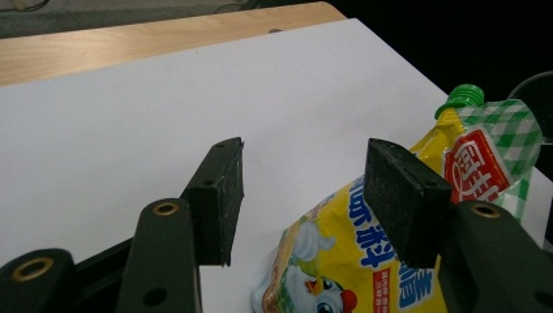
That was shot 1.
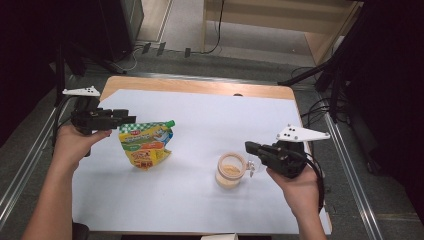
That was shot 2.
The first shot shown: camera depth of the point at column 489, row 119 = 13 cm
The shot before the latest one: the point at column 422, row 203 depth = 7 cm
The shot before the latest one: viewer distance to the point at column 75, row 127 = 25 cm
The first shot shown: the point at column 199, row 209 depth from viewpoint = 8 cm
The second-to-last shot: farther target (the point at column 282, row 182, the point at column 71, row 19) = the point at column 71, row 19
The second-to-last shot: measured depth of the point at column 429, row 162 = 14 cm
